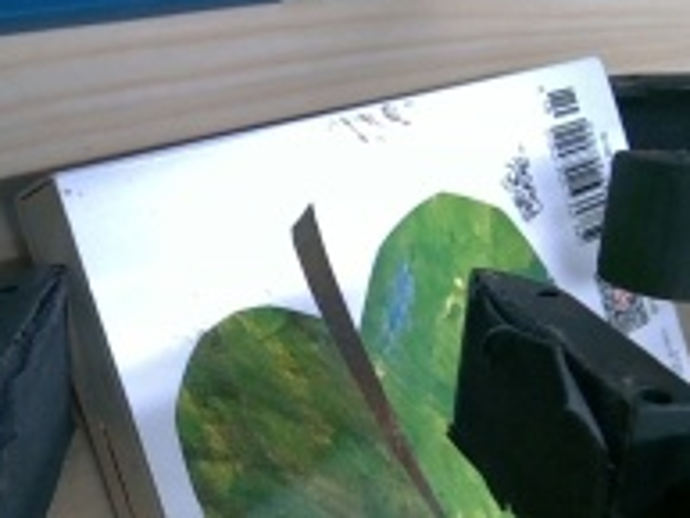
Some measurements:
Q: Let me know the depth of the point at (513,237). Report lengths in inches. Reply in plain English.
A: Along the camera's viewing axis, the point at (513,237) is 5.5in out.
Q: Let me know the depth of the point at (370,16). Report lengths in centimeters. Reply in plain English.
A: The point at (370,16) is at a depth of 17.0cm.
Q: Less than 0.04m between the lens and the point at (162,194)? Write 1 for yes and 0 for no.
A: 0
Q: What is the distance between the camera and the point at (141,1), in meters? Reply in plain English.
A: Seen from the camera, the point at (141,1) lies at a depth of 0.125m.
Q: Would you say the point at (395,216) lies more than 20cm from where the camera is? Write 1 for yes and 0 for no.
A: 0
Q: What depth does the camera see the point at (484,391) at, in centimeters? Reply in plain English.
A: From the viewpoint of this photo, the point at (484,391) is 9.0cm away.
